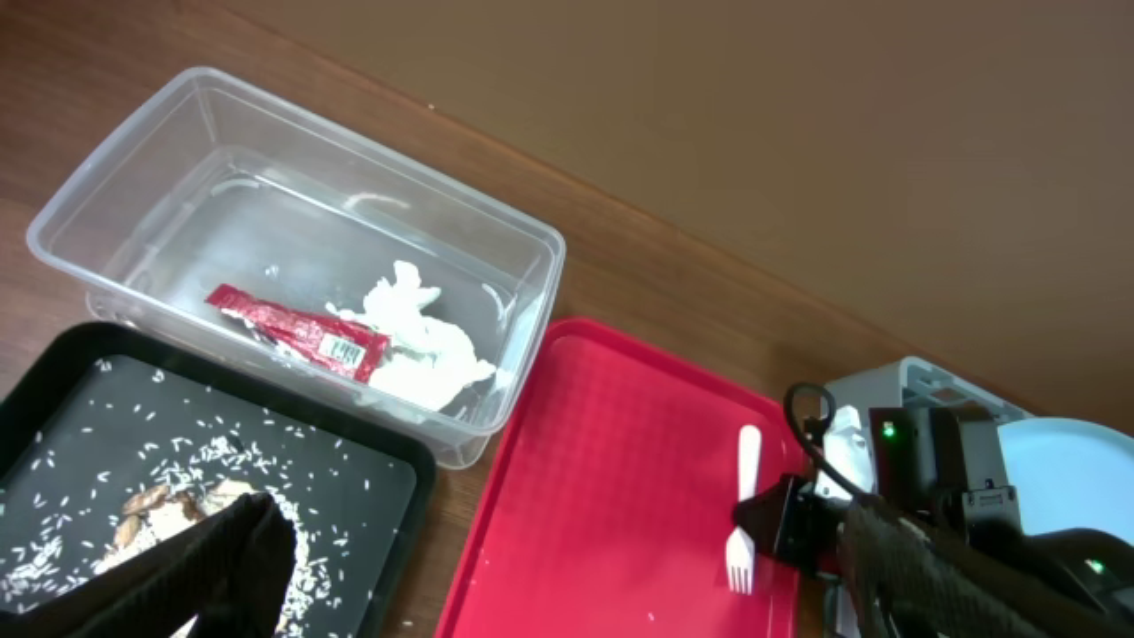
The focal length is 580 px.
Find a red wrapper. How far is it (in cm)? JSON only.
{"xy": [337, 342], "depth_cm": 44.3}
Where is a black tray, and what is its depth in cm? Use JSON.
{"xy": [77, 408], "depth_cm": 39.8}
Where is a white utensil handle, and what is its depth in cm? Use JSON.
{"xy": [750, 433], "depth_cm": 57.2}
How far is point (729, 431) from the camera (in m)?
0.573
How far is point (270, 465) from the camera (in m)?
0.424
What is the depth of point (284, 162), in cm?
49.7
